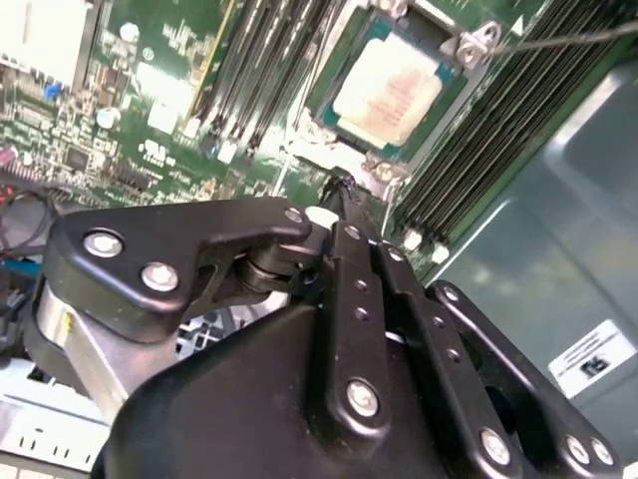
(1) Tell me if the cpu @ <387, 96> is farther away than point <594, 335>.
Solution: yep
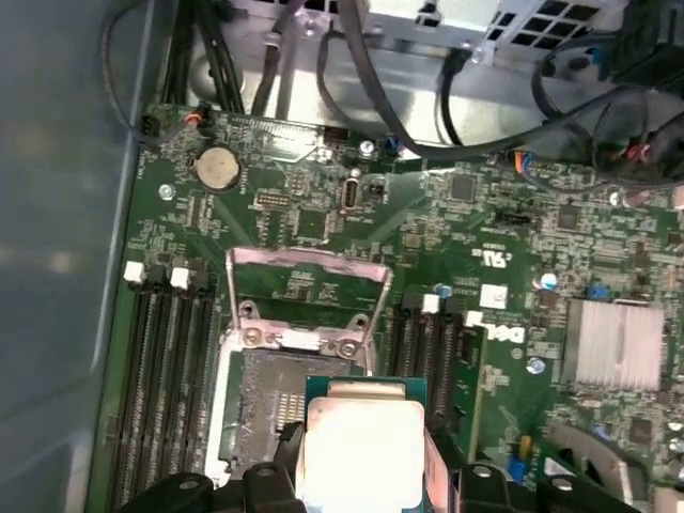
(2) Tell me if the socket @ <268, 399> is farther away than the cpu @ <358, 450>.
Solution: yep
